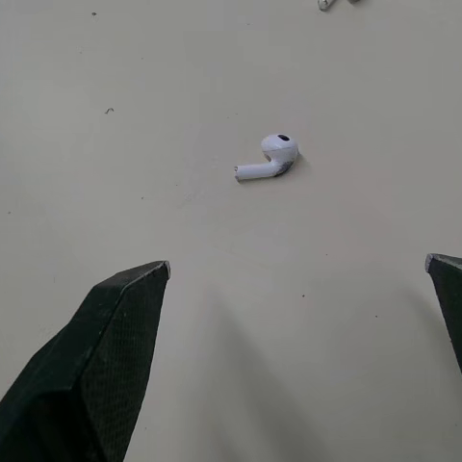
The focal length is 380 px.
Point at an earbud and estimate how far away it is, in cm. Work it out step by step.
Pixel: (280, 149)
Opposite edges: (250, 179), (291, 139)
Span in the image = √((291 - 250)² + (179 - 139)²) = 57 px
Real span ≈ 2.6 cm
Distance from the camera = focal length × real span / span in the image = 380 × 2.6 / 57 = 17.3 cm
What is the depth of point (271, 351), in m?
0.13
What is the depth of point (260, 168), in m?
0.17
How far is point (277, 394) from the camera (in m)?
0.13
